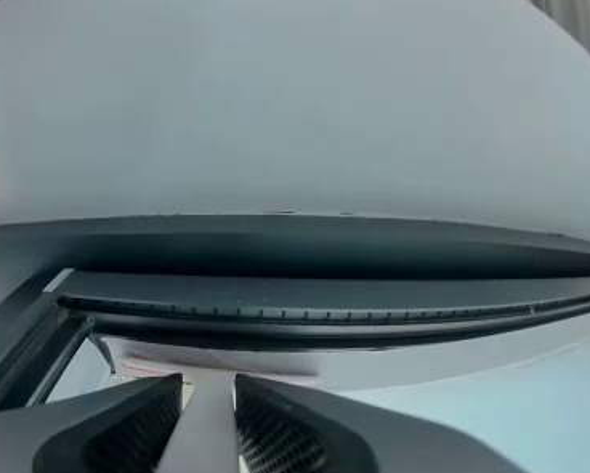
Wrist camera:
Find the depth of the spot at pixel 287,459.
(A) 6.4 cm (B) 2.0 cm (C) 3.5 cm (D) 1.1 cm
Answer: A
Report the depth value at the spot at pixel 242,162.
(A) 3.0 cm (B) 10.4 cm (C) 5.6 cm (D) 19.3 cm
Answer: D
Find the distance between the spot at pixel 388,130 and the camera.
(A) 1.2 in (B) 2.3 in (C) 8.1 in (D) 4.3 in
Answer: C
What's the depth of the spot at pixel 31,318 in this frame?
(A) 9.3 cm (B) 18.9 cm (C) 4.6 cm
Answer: A
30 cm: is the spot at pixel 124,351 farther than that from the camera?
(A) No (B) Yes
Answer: A
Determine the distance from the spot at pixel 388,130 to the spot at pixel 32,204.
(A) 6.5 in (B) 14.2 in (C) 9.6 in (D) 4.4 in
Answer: B
